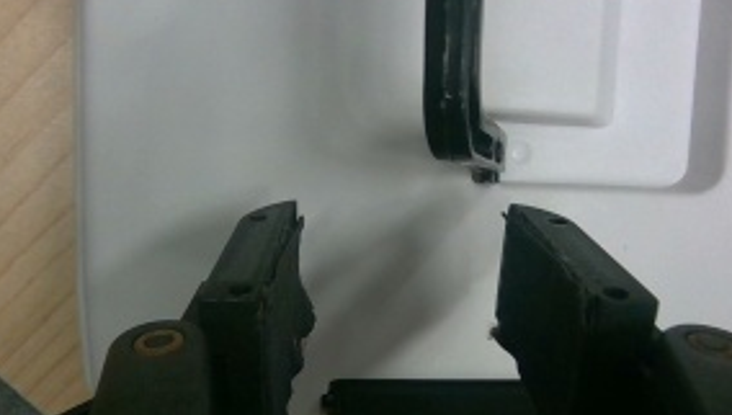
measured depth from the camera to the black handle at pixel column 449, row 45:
3.3 inches
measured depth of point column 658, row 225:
5.4 inches
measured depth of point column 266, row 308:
2.9 inches
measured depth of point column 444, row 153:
3.5 inches
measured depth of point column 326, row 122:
4.9 inches
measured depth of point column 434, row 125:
3.4 inches
